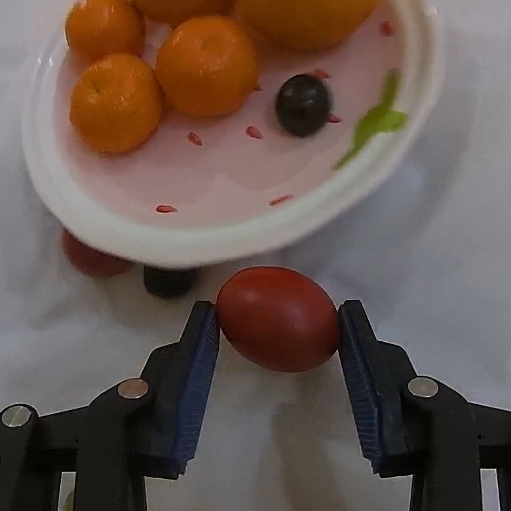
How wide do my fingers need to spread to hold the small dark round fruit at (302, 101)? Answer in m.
0.023
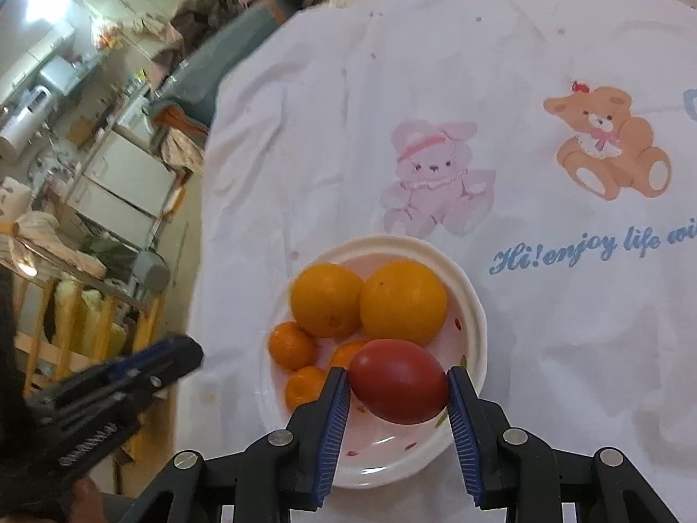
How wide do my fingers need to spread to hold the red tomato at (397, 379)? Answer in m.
0.037
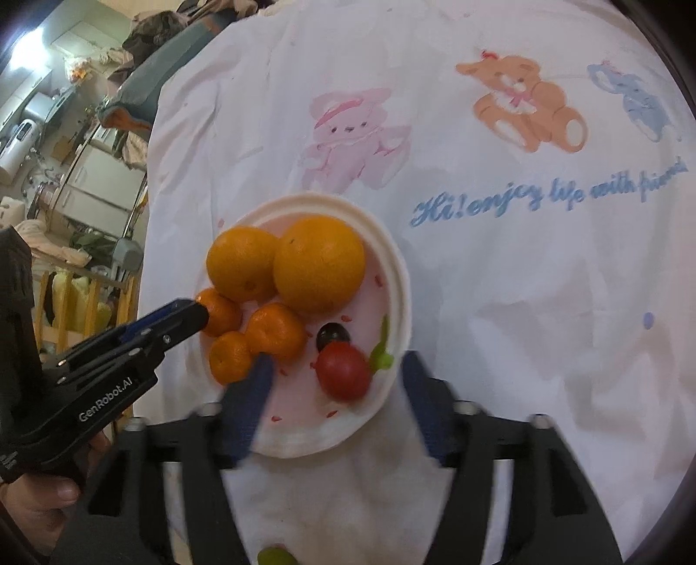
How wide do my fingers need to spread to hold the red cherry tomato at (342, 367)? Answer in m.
0.034
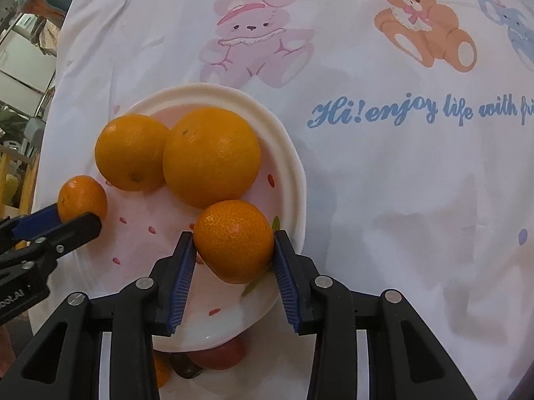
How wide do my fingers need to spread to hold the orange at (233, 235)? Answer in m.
0.036
